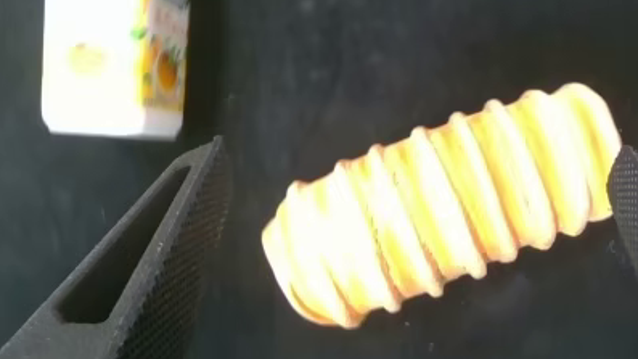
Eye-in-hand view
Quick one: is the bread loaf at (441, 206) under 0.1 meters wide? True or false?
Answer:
True
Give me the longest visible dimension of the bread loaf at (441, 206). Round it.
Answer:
14 centimeters
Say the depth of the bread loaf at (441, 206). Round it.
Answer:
19 centimeters
